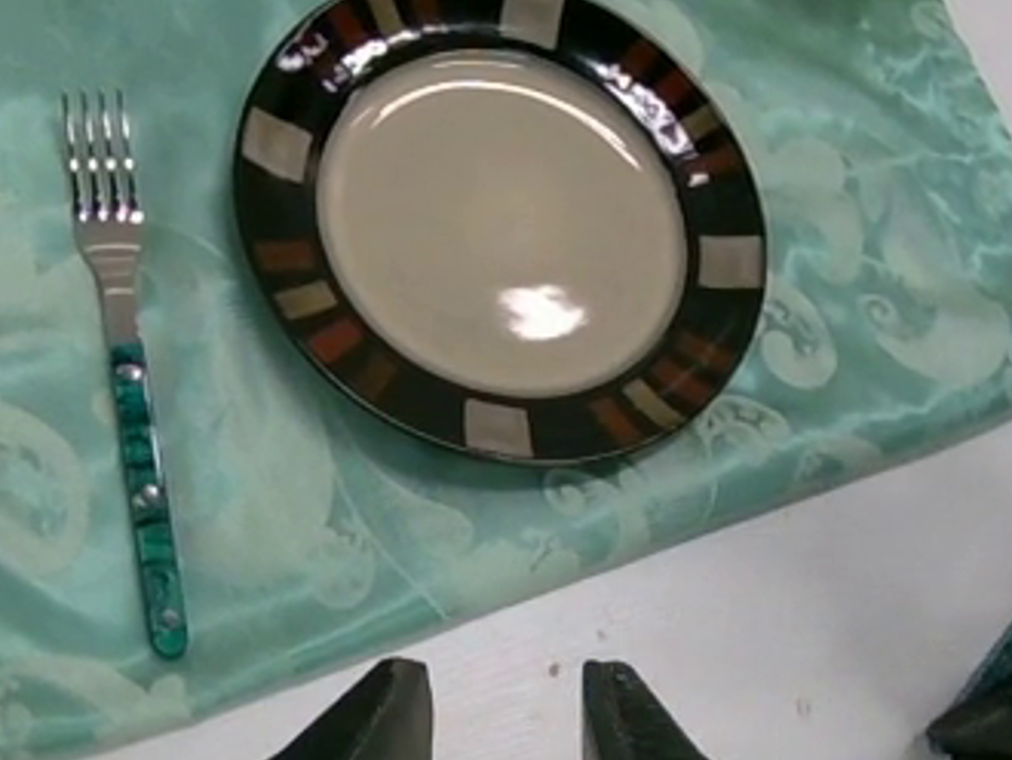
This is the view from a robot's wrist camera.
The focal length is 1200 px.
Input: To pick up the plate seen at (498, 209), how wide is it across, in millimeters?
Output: 222
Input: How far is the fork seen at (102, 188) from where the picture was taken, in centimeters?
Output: 45.1
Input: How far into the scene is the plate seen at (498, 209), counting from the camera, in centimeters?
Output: 49.9
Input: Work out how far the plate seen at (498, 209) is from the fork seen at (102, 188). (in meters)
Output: 0.155
